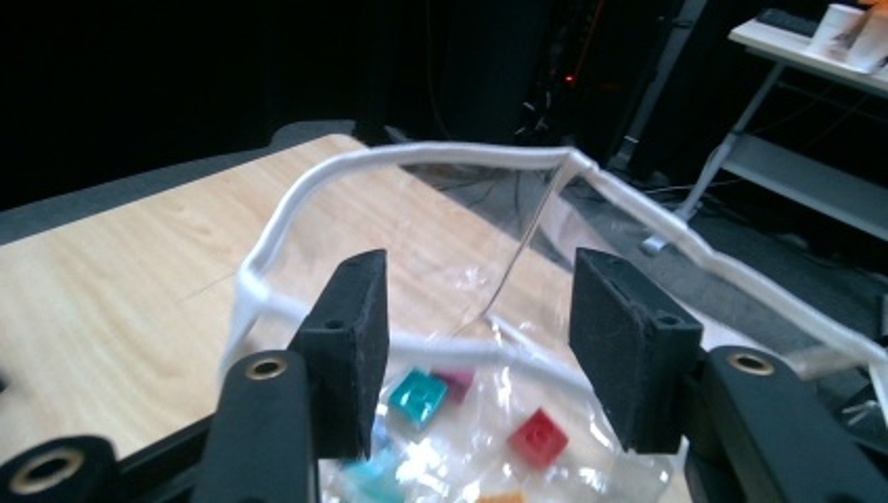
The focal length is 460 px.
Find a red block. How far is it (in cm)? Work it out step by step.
Location: (537, 441)
Opposite edges: (524, 456), (556, 423)
Apparent size = √((556 − 524)² + (456 − 423)²) = 46 px
True size ≈ 3.3 cm
Depth = focal length × true size ÷ apparent size = 460 × 3.3 ÷ 46 = 33.0 cm
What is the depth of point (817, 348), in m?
0.238
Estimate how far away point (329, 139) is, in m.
0.621
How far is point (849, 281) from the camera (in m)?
1.703
